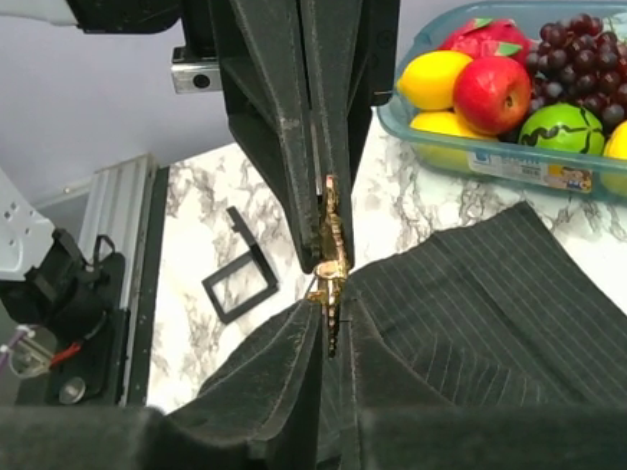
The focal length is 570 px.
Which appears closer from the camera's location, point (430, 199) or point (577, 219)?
point (577, 219)

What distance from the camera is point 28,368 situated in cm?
66.4

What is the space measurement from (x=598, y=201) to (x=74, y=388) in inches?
22.90

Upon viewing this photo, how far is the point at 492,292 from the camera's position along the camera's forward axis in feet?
1.677

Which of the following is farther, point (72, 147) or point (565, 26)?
point (72, 147)

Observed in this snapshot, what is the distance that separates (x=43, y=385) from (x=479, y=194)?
527 mm

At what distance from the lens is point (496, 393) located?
396 mm

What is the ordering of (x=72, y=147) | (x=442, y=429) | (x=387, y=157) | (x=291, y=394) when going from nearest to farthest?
(x=442, y=429), (x=291, y=394), (x=387, y=157), (x=72, y=147)

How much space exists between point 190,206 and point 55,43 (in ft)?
0.863

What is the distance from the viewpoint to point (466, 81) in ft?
1.865

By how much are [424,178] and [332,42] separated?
518mm

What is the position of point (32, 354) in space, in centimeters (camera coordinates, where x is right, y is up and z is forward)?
(-32.1, -13.7, 66.6)

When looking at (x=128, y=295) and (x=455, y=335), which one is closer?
(x=455, y=335)

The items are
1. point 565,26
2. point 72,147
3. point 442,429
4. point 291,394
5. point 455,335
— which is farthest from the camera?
point 72,147

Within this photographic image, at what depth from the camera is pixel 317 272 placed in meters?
0.146

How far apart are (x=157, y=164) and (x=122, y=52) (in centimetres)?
18.6

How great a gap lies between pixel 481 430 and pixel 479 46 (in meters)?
0.658

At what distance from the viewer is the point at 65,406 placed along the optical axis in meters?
0.611

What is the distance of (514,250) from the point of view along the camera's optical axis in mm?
541

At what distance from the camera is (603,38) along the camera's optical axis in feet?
1.845

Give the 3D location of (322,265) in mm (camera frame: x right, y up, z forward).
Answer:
(3, -8, 145)

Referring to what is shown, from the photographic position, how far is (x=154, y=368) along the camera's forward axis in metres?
0.611

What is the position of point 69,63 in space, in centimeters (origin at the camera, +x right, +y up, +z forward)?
(-31.6, 22.3, 75.7)
